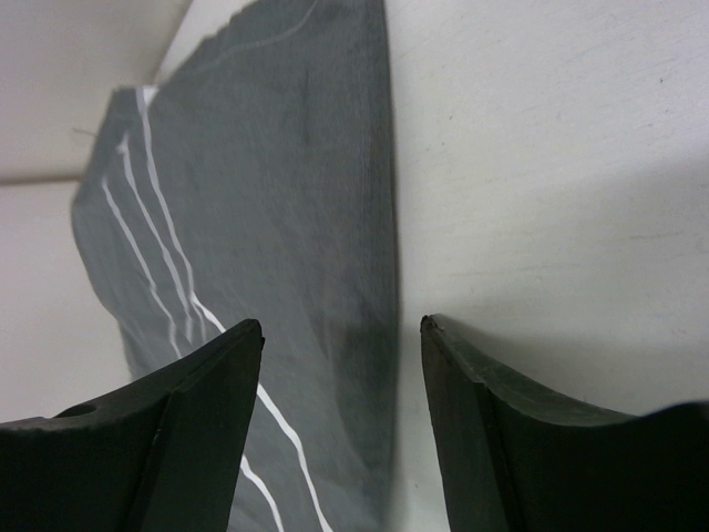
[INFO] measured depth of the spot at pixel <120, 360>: 51.3 centimeters
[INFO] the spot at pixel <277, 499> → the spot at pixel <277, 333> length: 10.6 centimeters
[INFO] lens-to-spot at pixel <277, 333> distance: 21.2 centimeters
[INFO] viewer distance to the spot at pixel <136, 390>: 8.6 centimeters
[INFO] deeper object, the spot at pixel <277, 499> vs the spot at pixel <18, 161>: The spot at pixel <18, 161>
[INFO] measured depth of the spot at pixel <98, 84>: 32.4 centimeters
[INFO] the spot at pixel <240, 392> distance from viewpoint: 12.0 centimeters
